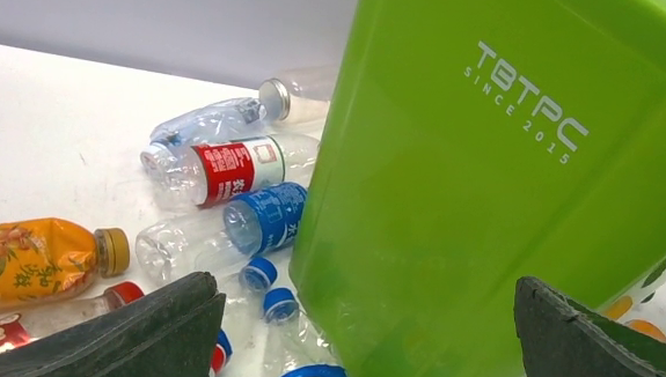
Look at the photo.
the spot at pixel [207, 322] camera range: 0.139 meters
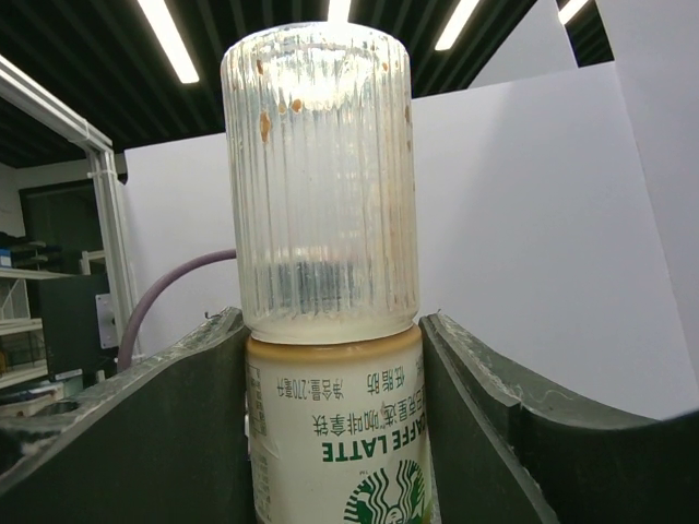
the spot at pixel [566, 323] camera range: 0.916 meters
